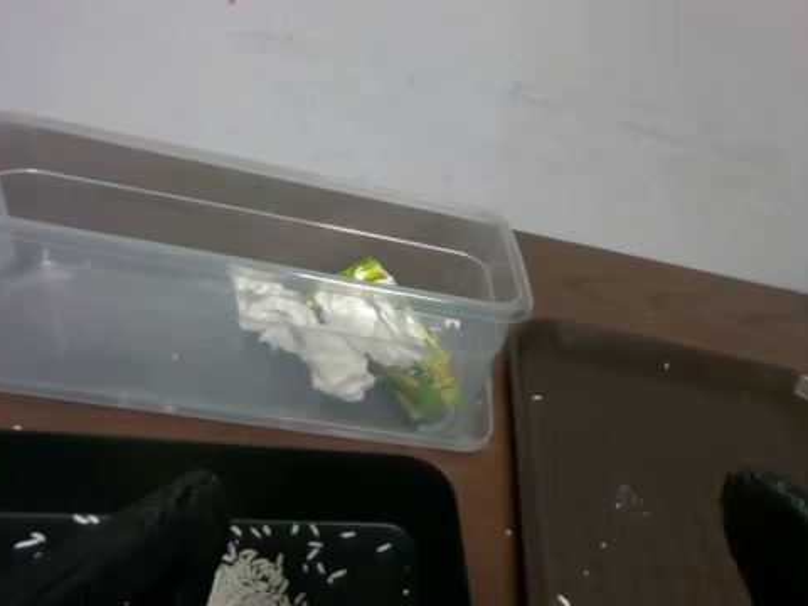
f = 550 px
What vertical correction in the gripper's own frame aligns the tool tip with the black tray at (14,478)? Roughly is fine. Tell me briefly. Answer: Move 4 inches down.
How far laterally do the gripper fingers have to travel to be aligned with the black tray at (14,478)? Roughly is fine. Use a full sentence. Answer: The arm's lateral step to align the jaws with the black tray at (14,478) is 8 inches left.
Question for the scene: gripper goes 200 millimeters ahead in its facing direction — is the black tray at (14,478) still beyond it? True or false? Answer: False
